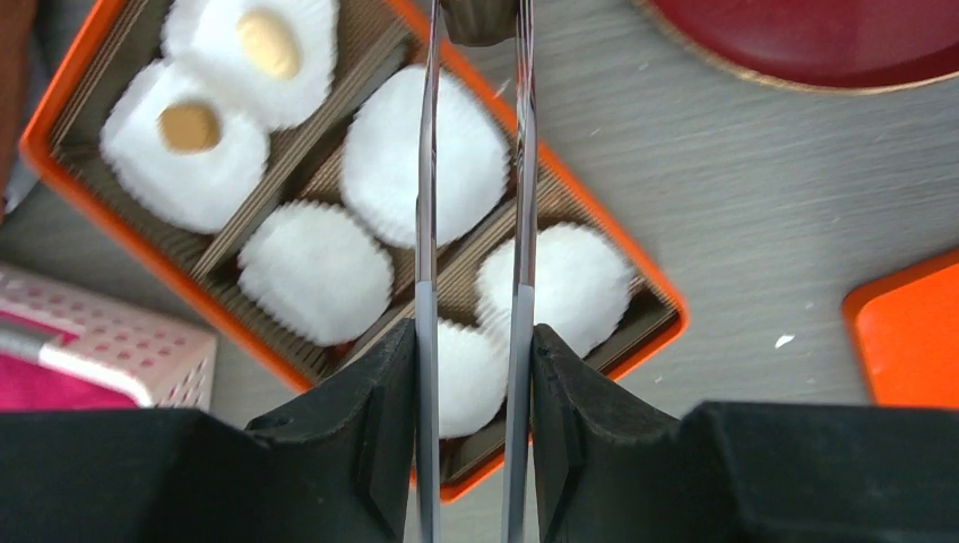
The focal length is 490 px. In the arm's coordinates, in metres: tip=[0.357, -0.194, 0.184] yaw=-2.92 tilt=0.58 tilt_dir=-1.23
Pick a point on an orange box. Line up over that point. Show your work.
Orange box: at (484, 463)
Going straight down, the gripper lands at: (491, 243)
Offset right in the image ≈ -0.003 m
Offset up in the image ≈ -0.144 m
Image right, in the arm's axes = (cos(yaw), sin(yaw)) = (cos(-2.92), sin(-2.92)) = (-0.976, -0.220)
Image up, in the arm's axes = (-sin(yaw), cos(yaw)) = (0.220, -0.976)
Move = offset right * image right + offset up * image up = -0.003 * (-0.976, -0.220) + (-0.144) * (0.220, -0.976) = (-0.029, 0.141) m
Goal = tip + move = (0.357, -0.194) + (-0.029, 0.141) = (0.328, -0.053) m
Distance to move = sqrt((-0.029)^2 + 0.141^2) = 0.144 m
Lined up before moving (within 0.02 m)? 0.144 >= 0.02, so no
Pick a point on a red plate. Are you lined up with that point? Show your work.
Red plate: at (867, 45)
Going straight down, the gripper lands at: (491, 243)
Offset right in the image ≈ 0.194 m
Offset up in the image ≈ 0.102 m
Image right, in the arm's axes = (cos(yaw), sin(yaw)) = (cos(-2.92), sin(-2.92)) = (-0.976, -0.220)
Image up, in the arm's axes = (-sin(yaw), cos(yaw)) = (0.220, -0.976)
Move = offset right * image right + offset up * image up = 0.194 * (-0.976, -0.220) + 0.102 * (0.220, -0.976) = (-0.167, -0.142) m
Goal = tip + move = (0.357, -0.194) + (-0.167, -0.142) = (0.190, -0.336) m
Distance to move = sqrt((-0.167)^2 + (-0.142)^2) = 0.219 m
Lined up (within 0.02 m)? 0.219 >= 0.02, so no
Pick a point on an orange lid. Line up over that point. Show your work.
Orange lid: at (900, 310)
Going straight down, the gripper lands at: (491, 243)
Offset right in the image ≈ 0.250 m
Offset up in the image ≈ -0.046 m
Image right, in the arm's axes = (cos(yaw), sin(yaw)) = (cos(-2.92), sin(-2.92)) = (-0.976, -0.220)
Image up, in the arm's axes = (-sin(yaw), cos(yaw)) = (0.220, -0.976)
Move = offset right * image right + offset up * image up = 0.250 * (-0.976, -0.220) + (-0.046) * (0.220, -0.976) = (-0.254, -0.010) m
Goal = tip + move = (0.357, -0.194) + (-0.254, -0.010) = (0.103, -0.204) m
Distance to move = sqrt((-0.254)^2 + (-0.010)^2) = 0.254 m
Lined up before moving (within 0.02 m)? 0.254 >= 0.02, so no
